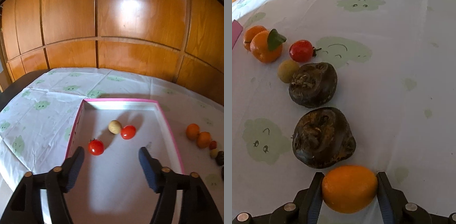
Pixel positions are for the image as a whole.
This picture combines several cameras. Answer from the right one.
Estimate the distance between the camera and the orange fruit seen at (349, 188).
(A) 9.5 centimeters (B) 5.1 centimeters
(A) 9.5 centimeters
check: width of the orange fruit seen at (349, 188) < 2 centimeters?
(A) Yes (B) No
(B) No
